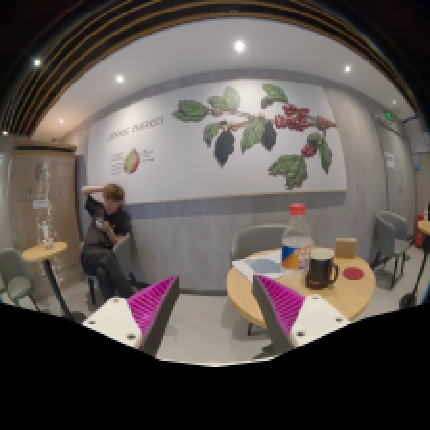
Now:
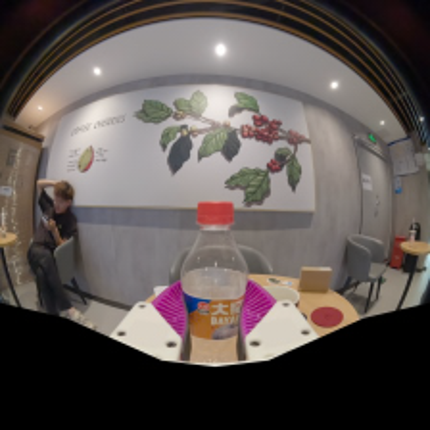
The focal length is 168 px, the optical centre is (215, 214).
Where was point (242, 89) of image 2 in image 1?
[268, 80]
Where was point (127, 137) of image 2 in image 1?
[171, 137]
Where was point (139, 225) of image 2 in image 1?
[194, 214]
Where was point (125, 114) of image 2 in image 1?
[163, 115]
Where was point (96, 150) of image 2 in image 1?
[141, 152]
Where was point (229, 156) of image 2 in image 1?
[268, 146]
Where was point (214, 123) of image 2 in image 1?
[250, 117]
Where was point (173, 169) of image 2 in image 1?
[221, 162]
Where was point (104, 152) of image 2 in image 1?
[150, 153]
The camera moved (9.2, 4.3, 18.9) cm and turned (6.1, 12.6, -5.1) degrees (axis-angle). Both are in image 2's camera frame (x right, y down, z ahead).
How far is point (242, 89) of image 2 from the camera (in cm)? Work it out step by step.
In image 1: (268, 80)
Lens distortion: too large to triangulate
Estimated depth ≈ 130.7 cm
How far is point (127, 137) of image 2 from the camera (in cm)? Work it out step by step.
In image 1: (171, 137)
Lens distortion: too large to triangulate
Estimated depth ≈ 122.8 cm
